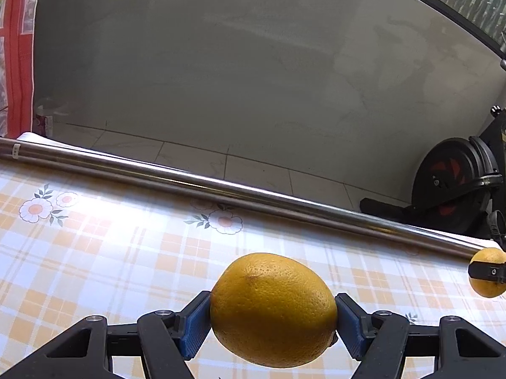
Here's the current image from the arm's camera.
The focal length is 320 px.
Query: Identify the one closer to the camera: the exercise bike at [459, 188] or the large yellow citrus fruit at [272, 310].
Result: The large yellow citrus fruit, I think.
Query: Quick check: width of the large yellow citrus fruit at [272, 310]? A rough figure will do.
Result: About 55 mm, judging by the image.
